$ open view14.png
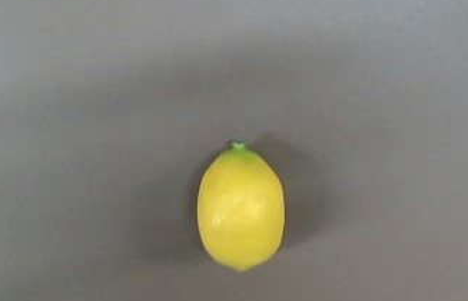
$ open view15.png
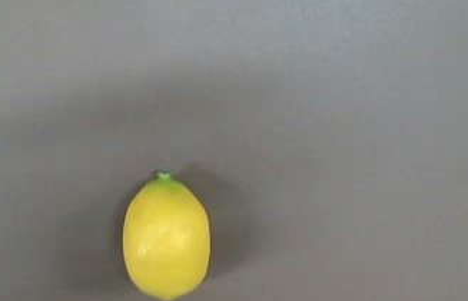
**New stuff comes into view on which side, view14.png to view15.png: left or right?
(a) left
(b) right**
b

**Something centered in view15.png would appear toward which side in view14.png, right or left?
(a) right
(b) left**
a

